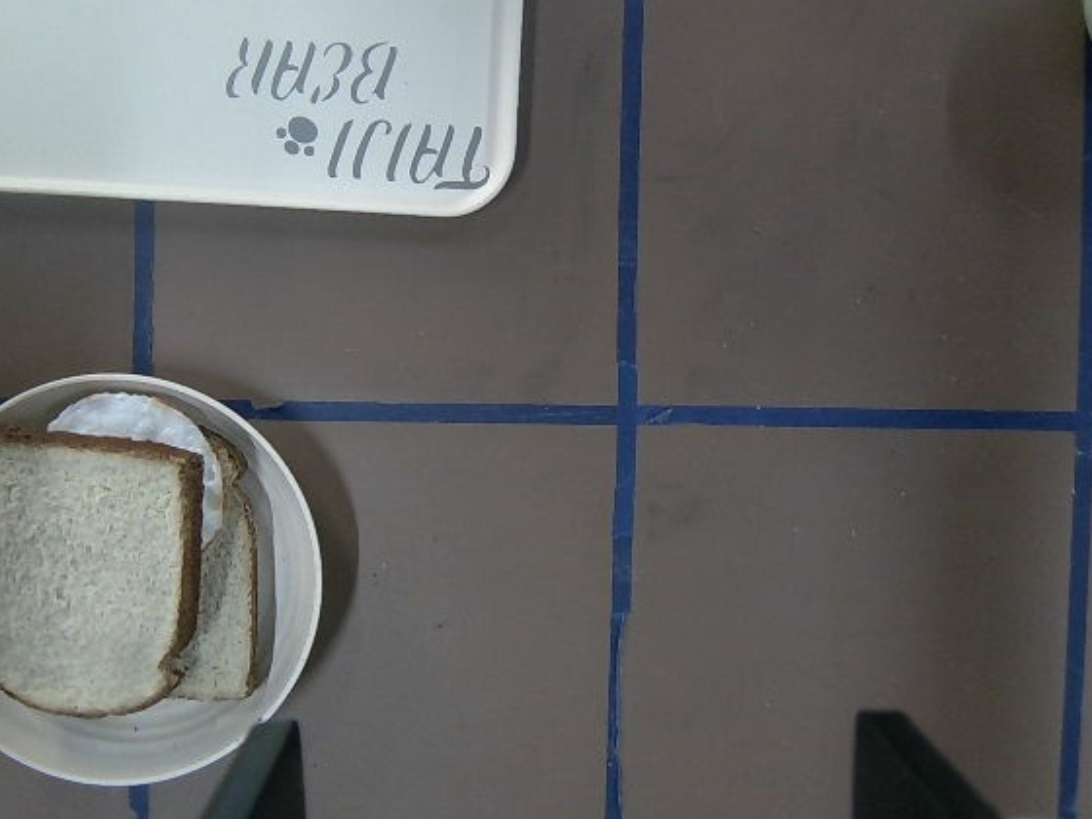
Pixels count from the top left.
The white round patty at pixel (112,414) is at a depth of 0.436 metres.
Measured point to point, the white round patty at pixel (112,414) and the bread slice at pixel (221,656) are 0.129 metres apart.
